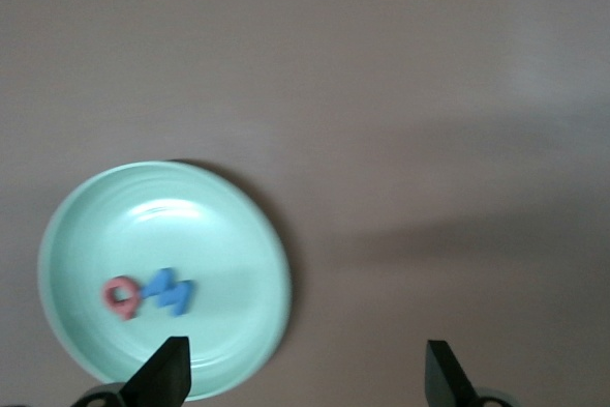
Would the red letter located at column 121, row 296 be on the right or left hand side of a person facing the camera head-on?
Right
Would the red letter located at column 121, row 296 survive a crop that discards everything to the left of the gripper?
No
